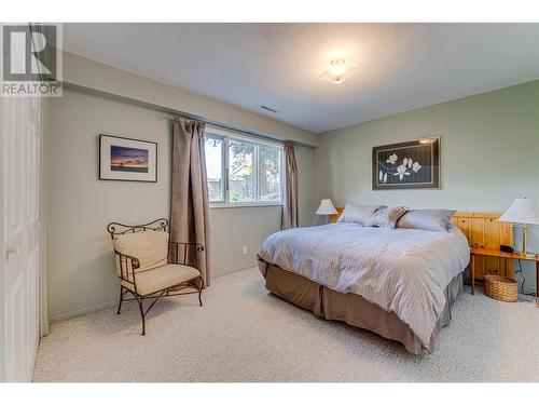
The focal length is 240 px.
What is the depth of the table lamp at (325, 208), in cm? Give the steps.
Opposite edges: (315, 212), (337, 212)
Real span ≈ 39.6 cm
Span in pixels = 337 - 315 = 22 px
Distance = focal length * real span / span in pixels = 240 * 39.6 / 22 = 432.0 cm
